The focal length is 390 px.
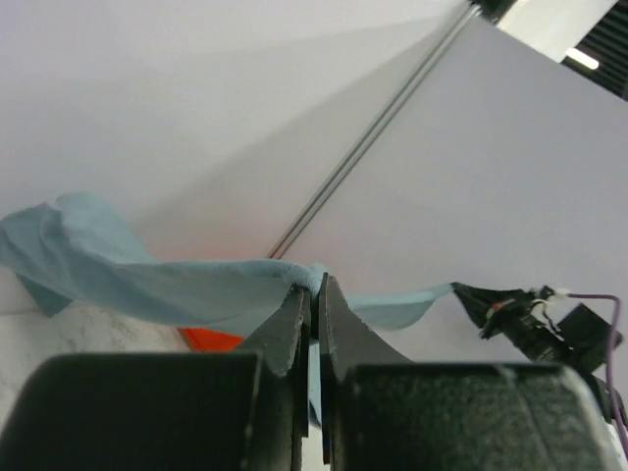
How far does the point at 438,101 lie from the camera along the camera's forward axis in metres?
0.88

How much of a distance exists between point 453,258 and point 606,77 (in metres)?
2.99

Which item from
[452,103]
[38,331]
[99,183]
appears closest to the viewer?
[99,183]

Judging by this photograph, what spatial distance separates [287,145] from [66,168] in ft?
1.33

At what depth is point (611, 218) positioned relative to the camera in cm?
70.6

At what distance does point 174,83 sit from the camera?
549 mm

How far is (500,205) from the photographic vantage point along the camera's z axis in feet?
2.64

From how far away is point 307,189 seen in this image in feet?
3.20

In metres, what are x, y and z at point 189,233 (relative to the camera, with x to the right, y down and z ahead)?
(-0.275, -0.009, 0.815)

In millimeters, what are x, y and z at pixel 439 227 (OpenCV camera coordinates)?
(270, -23, 870)

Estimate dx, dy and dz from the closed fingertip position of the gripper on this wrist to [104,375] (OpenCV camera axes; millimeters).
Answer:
(-17, -7, -116)

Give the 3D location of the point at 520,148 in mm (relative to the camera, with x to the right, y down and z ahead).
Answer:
(416, -183, 791)

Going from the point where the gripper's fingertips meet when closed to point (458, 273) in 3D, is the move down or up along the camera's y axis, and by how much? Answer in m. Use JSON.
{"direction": "down", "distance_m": 0.061}

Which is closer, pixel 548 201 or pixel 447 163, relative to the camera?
pixel 548 201

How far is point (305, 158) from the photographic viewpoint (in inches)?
34.33

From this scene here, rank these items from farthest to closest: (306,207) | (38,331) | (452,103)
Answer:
(306,207) > (452,103) > (38,331)

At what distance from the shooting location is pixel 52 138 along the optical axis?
50.0 cm

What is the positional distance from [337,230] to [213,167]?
1.291 ft

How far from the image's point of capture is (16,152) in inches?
19.08

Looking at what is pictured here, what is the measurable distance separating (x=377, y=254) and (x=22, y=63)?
743 mm

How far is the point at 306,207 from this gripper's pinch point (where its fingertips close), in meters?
0.89

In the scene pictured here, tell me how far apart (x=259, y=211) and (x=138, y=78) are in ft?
1.45

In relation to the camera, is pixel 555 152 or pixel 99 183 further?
pixel 555 152

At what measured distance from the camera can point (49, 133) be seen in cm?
49.4

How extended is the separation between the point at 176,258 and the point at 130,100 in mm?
404

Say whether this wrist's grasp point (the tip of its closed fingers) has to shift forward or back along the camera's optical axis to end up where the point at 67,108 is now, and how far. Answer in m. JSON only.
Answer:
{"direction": "forward", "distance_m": 0.335}

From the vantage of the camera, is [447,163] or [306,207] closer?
[447,163]
